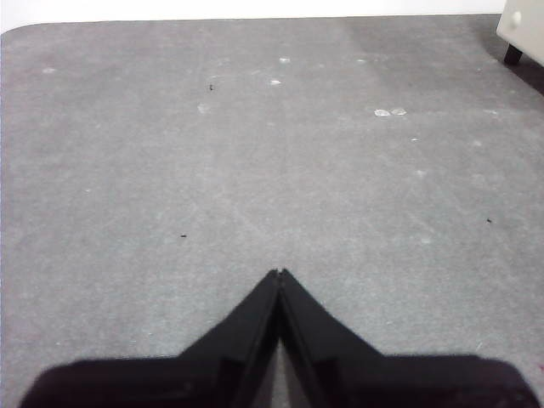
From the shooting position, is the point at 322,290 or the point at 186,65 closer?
the point at 322,290

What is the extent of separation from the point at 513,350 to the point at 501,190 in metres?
0.144

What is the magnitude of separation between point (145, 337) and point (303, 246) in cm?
11.3

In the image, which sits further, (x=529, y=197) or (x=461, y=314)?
(x=529, y=197)

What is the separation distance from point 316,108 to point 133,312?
11.08 inches

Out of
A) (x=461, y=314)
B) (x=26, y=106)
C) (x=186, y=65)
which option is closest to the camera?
(x=461, y=314)

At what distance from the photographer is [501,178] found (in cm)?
32.0

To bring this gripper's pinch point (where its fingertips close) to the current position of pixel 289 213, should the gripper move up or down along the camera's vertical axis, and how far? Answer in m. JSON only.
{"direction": "up", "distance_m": 0.023}

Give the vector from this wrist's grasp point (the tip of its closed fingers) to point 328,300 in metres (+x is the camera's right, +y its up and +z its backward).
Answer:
(0.029, -0.028, -0.108)

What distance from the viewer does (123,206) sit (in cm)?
29.6

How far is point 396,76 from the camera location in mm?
474

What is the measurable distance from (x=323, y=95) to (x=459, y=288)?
273 millimetres

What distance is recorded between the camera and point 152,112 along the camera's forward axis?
40.7cm

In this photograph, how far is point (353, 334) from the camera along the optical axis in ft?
0.288

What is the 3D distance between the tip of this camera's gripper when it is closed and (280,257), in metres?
0.133

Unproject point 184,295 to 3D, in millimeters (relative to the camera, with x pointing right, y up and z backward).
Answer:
(-57, -55, -235)

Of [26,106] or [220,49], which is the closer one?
[26,106]

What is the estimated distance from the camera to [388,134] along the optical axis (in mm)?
373

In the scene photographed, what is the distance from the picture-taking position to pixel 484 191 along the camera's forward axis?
1.007ft

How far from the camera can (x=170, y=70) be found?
0.489 m

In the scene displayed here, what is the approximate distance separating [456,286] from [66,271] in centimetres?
24.5

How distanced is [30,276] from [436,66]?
0.491 metres

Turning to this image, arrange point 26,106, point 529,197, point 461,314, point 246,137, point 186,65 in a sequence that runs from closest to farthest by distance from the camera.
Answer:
1. point 461,314
2. point 529,197
3. point 246,137
4. point 26,106
5. point 186,65

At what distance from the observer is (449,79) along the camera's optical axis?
18.37 inches

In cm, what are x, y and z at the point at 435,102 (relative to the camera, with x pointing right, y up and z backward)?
(17.1, 11.1, -42.3)

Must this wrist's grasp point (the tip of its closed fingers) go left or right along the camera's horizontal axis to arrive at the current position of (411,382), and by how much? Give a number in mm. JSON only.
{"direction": "right", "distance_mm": 17}

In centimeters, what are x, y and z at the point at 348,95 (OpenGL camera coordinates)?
(8.0, 12.4, -43.8)
